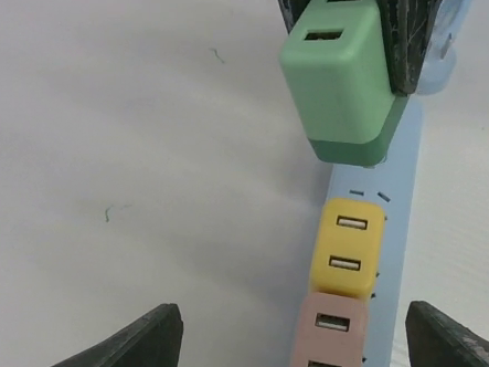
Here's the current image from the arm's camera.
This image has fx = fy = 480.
Would the pink plug seen at (330, 350) mostly fit inside a crop of the image's left half?
[A] no
[B] yes
Answer: [A]
With 12 o'clock as straight ahead, which is closer to the direction of the yellow plug seen at (346, 245) for a viewer at the camera looking where it looks: 9 o'clock or 3 o'clock?
[A] 9 o'clock
[B] 3 o'clock
Answer: [B]
In standard image coordinates, is the x value of the pink plug seen at (330, 350) less than half the image width?
[A] no
[B] yes
Answer: [A]
